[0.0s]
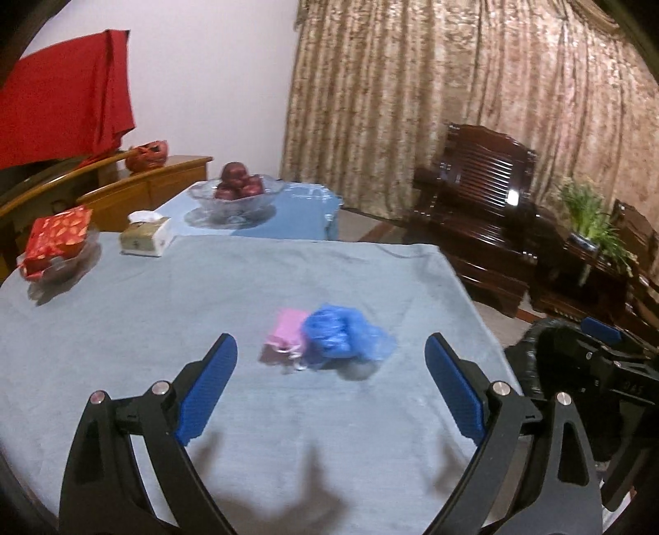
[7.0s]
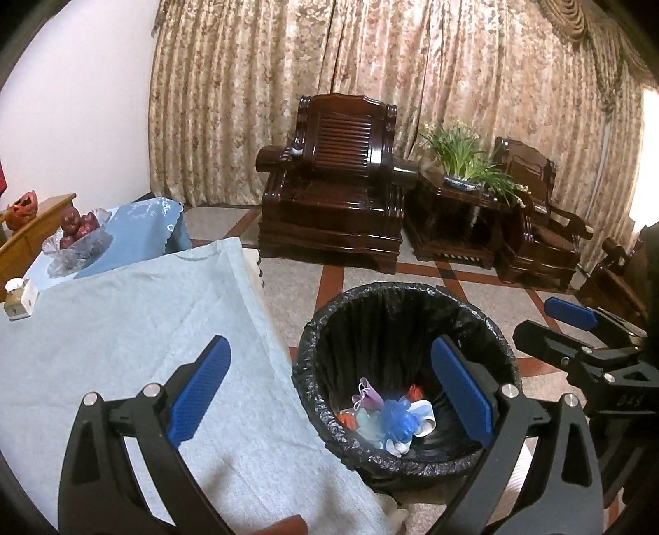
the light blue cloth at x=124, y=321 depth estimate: 32.9 cm
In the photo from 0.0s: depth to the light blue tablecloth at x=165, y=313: 32.5 cm
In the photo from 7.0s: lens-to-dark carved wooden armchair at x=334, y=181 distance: 173.4 cm
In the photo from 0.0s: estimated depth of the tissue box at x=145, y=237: 42.2 cm
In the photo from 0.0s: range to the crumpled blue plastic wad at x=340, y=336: 26.6 cm
